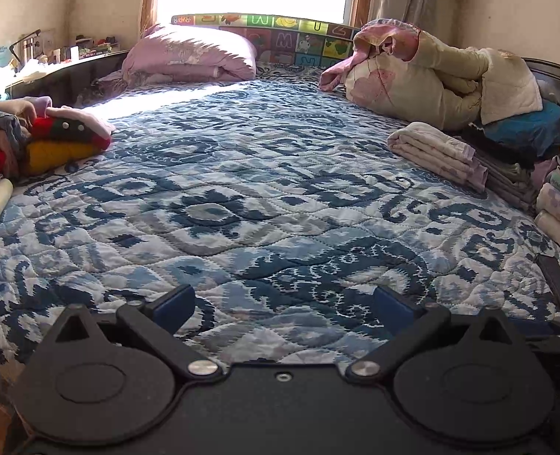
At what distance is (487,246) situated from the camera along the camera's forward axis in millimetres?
339

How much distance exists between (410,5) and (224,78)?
1.36 m

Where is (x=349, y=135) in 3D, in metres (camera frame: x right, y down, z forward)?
(0.171, -0.226, 0.639)

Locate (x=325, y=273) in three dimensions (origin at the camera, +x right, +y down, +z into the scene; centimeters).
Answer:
(4.7, 4.7, 28.0)

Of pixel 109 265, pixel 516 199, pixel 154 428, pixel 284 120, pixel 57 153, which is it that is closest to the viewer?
pixel 154 428

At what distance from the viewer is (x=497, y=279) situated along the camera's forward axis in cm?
28.4

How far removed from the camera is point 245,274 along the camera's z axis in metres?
0.27

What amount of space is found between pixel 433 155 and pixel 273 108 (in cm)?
49.4

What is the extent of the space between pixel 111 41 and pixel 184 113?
1.48 meters

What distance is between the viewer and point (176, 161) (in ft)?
1.45

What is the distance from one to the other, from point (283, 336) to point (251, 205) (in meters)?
0.18

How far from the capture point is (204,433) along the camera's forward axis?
0.04 metres

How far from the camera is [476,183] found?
49.2 cm

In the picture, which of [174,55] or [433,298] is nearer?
[433,298]

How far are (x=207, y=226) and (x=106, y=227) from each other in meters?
0.13

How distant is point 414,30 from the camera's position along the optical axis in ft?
2.27

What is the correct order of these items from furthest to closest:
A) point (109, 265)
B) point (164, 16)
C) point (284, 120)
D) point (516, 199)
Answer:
point (164, 16) → point (284, 120) → point (516, 199) → point (109, 265)

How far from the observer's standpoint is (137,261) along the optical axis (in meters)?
0.26

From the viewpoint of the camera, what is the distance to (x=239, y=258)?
28.2cm

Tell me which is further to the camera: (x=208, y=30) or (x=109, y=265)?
(x=208, y=30)

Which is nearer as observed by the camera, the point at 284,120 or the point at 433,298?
the point at 433,298

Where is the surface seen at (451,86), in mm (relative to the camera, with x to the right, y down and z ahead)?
(639, -522, 778)

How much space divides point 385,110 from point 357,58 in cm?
27.3
